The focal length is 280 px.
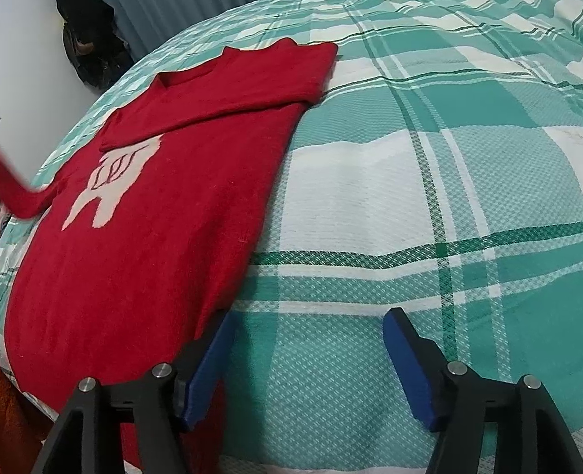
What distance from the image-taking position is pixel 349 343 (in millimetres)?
94

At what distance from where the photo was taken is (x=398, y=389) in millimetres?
81

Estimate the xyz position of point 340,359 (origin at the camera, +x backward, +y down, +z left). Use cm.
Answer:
(-9.1, 4.4, -1.7)

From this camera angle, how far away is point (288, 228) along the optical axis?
0.427ft

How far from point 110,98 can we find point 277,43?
65.3 centimetres

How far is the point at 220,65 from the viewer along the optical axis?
13.64 inches

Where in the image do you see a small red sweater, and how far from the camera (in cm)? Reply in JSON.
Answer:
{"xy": [145, 221], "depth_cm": 16.1}

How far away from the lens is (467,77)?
0.172 metres

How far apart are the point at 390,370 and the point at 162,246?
129 millimetres

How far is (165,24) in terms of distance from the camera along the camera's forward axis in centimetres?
173.7

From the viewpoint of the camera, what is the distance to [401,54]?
23.0 cm

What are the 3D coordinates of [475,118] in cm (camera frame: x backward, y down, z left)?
(-13.8, -7.7, -11.7)

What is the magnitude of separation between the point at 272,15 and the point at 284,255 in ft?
2.480

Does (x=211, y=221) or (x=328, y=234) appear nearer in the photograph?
(x=328, y=234)

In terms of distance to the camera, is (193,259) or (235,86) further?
(235,86)

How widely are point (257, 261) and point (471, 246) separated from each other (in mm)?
94

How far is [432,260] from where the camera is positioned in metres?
0.100

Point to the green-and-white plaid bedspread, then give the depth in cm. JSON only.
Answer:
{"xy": [460, 185], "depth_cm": 11.5}

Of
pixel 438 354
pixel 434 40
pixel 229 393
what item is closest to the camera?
pixel 438 354
